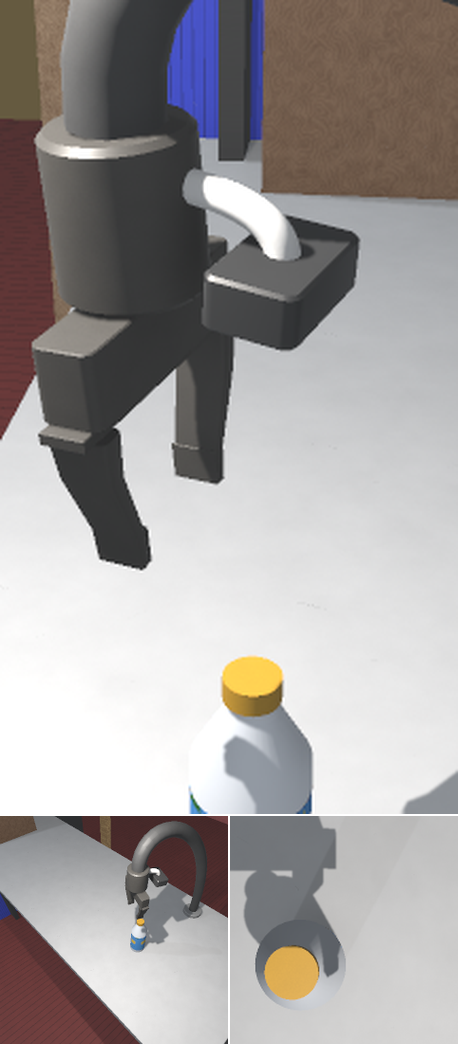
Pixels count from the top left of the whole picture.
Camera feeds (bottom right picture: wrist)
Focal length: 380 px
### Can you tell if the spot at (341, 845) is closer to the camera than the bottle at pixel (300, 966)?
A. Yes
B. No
B

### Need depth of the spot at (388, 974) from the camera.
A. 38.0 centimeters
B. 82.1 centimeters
A

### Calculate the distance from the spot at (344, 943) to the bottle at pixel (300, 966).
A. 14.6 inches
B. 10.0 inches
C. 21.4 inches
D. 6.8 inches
D

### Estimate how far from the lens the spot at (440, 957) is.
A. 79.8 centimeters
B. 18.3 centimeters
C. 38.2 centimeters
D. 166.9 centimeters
C

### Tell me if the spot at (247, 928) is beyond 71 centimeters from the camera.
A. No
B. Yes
A

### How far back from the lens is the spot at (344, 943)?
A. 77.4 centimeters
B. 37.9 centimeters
B

